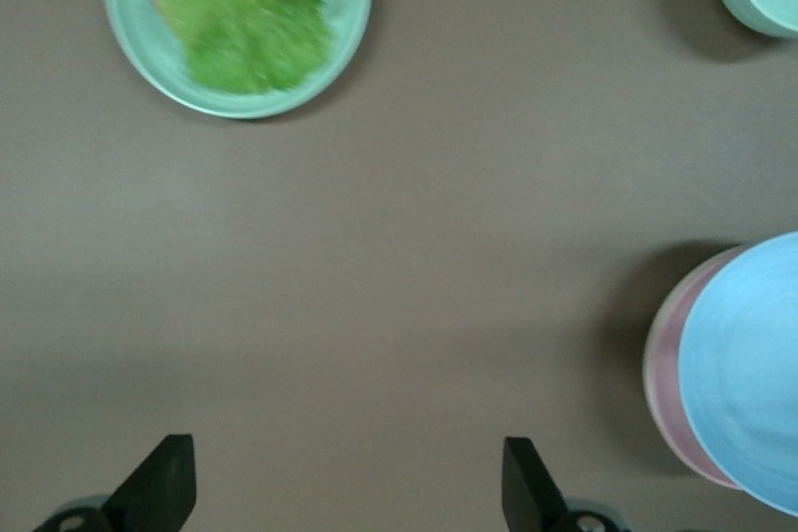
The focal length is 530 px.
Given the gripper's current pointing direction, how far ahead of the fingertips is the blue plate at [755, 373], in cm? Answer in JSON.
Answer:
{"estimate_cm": 25}
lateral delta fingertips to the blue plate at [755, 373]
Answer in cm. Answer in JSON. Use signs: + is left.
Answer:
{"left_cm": -31}
